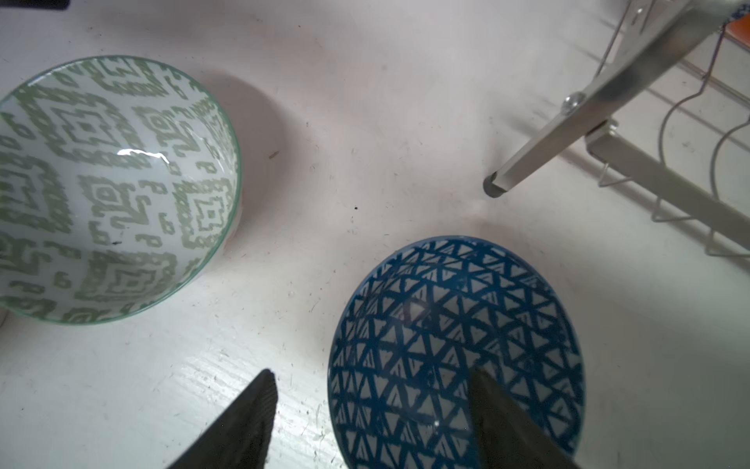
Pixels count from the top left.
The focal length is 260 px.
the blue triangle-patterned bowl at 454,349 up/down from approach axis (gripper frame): down by 50 mm
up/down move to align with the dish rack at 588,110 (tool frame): up by 80 mm
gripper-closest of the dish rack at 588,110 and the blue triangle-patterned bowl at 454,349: the blue triangle-patterned bowl
